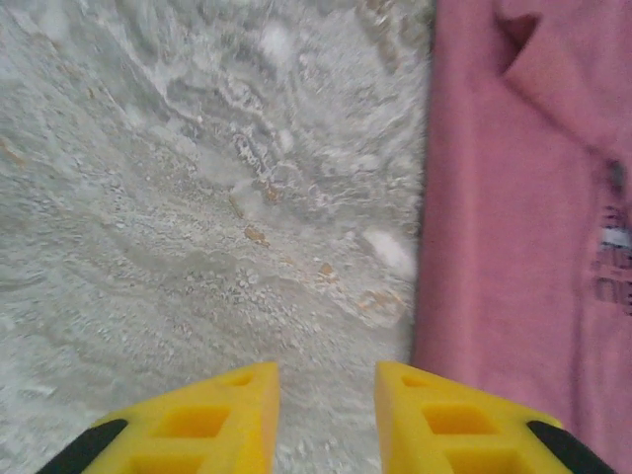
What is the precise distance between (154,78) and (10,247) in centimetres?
8.4

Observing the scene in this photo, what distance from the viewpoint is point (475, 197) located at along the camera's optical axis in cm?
19.6

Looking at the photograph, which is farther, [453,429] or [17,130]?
[17,130]

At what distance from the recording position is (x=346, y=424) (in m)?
0.161

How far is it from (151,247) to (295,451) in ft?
0.325

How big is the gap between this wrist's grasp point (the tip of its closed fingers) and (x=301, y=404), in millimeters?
73

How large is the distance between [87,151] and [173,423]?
0.122m

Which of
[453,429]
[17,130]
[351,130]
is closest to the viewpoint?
[453,429]

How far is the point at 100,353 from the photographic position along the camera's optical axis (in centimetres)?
13.9

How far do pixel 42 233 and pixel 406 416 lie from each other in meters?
0.142

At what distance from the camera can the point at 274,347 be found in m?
0.157

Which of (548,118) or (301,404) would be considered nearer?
(301,404)

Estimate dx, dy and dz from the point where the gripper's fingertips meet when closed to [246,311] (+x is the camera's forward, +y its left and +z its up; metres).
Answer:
(0.063, 0.031, 0.005)

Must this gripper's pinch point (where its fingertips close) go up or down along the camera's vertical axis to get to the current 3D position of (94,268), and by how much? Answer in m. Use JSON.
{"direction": "up", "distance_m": 0.024}

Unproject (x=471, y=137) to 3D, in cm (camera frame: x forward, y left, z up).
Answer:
(20.1, -7.9, 5.2)

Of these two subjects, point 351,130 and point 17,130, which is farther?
point 351,130

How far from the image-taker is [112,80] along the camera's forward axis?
0.155 metres

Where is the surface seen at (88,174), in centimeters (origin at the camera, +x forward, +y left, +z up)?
(14.7, 8.9, 2.4)

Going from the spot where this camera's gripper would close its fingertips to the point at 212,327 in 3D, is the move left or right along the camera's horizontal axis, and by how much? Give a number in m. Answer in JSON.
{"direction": "left", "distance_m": 0.044}

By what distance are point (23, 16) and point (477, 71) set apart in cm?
20.9

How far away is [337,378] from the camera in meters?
0.163

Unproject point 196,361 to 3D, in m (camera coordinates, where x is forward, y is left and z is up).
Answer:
(0.148, 0.048, -0.048)

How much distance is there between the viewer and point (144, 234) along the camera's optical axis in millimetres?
150

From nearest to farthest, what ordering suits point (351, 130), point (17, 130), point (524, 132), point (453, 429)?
point (453, 429) < point (17, 130) < point (351, 130) < point (524, 132)

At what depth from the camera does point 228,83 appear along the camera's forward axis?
0.168m

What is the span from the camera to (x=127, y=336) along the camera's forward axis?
0.143 meters

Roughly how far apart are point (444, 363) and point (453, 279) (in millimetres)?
38
